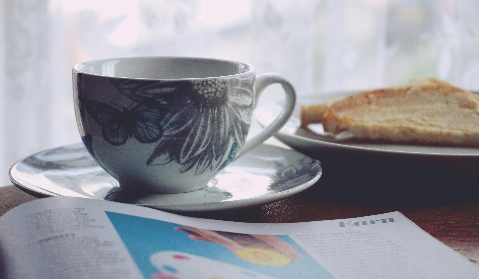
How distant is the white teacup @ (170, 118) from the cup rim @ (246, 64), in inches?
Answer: Around 2.7 in, point to point.
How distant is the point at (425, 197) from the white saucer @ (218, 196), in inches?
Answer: Around 4.5 in, point to point.
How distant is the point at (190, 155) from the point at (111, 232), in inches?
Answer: Around 2.4 in, point to point.
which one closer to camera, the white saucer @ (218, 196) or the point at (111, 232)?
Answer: I'd say the point at (111, 232).
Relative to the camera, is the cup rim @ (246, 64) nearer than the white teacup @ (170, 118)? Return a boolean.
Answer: False
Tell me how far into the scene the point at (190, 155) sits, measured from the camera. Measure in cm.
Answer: I'd say 29.1 cm.
